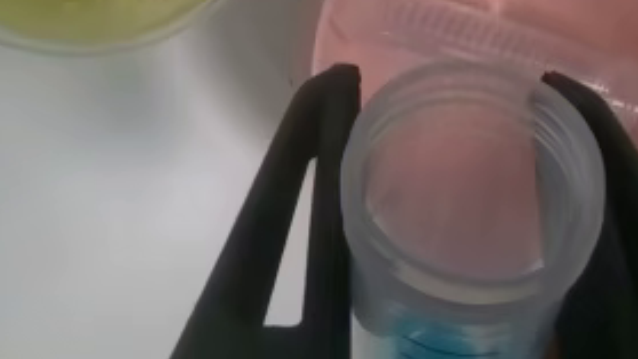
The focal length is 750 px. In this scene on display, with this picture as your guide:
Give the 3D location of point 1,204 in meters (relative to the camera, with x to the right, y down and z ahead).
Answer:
(-0.102, 0.008, 0.251)

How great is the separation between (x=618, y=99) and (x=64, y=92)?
0.20 meters

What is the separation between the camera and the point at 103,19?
242 millimetres

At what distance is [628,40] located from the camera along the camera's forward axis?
0.27 m

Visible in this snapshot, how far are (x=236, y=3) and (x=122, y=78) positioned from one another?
0.152 ft

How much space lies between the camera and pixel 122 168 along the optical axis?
26.2 cm

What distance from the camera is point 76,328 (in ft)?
0.90

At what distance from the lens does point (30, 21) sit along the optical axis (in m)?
0.23

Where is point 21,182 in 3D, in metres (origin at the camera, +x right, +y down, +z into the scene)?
(-0.096, 0.000, 0.251)

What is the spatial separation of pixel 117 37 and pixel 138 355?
4.68 inches

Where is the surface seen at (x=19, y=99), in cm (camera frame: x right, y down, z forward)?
(-9.4, -2.6, 24.3)

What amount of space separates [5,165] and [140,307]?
2.80 inches

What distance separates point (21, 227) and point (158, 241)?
1.80 inches

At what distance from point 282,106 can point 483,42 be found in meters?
0.08

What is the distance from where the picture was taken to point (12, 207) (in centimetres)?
25.3

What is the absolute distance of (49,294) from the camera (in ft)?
0.88

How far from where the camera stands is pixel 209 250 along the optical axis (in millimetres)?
285

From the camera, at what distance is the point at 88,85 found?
9.80 inches
